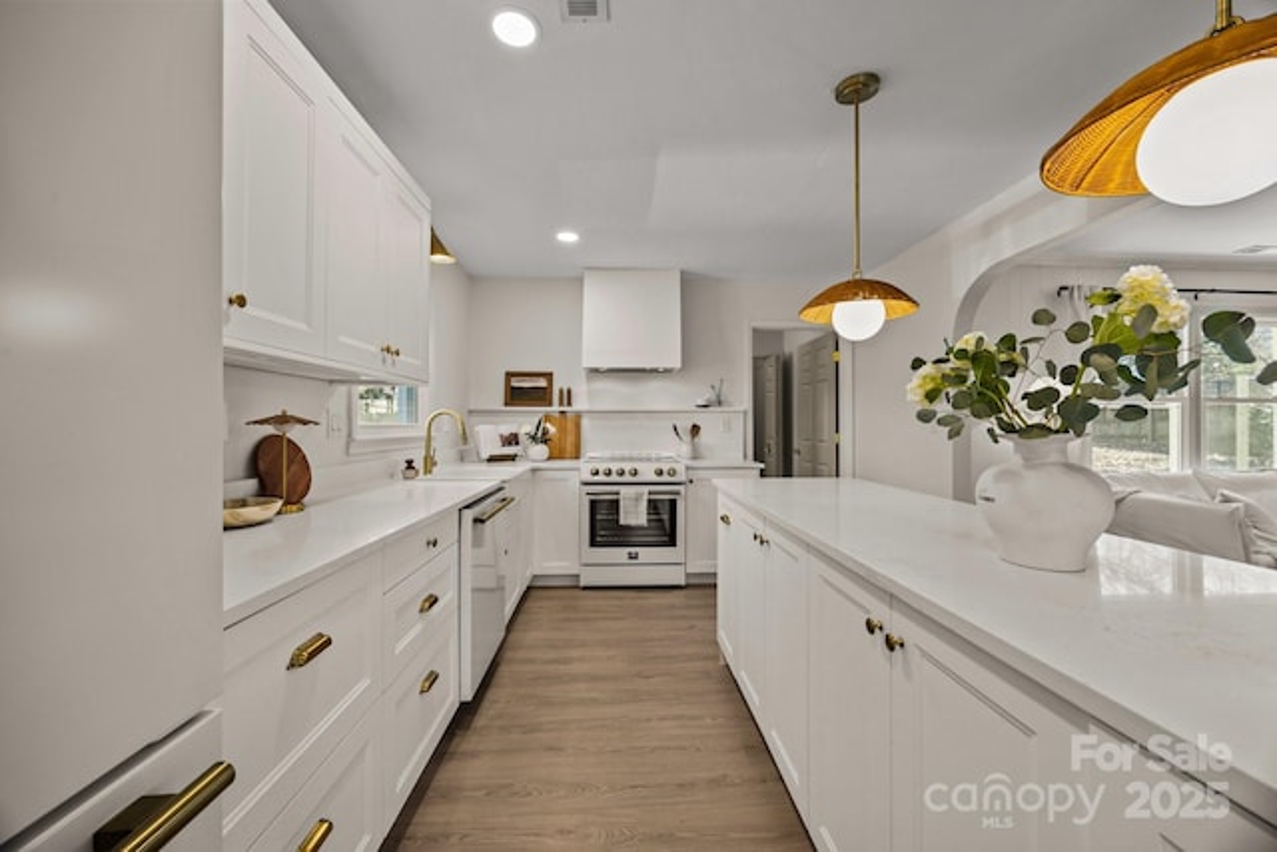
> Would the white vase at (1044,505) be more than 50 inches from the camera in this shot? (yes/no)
no
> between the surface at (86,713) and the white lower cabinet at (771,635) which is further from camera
the white lower cabinet at (771,635)
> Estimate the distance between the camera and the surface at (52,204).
20.2 inches
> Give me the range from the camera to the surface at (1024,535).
40.9 inches
